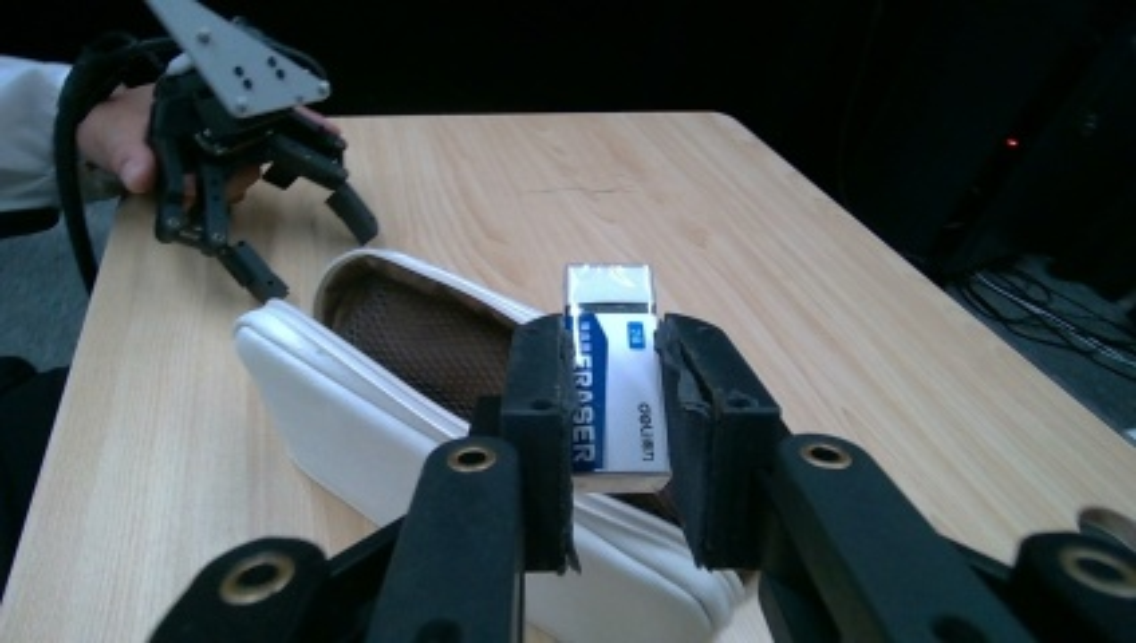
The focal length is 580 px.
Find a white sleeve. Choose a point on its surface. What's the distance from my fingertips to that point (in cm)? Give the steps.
Where the fingertips would meet: pixel (613, 355), depth ≈ 11.2 cm
White sleeve: pixel (33, 79), depth ≈ 35.5 cm
Ahead = object depth - fingertip depth = 35.5 - 11.2 = 24.3 cm
Right of the fingertips ≈ -33.5 cm
Down from the fingertips ≈ -15.5 cm
Straight-line distance = √(ahead² + right² + down²) = √(24.3² + (-33.5)² + (-15.5)²) = 44.2 cm
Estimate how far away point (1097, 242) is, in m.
1.727
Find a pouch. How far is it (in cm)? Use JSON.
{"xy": [373, 371], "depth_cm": 19.0}
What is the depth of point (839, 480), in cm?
6.4
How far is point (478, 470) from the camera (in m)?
0.066
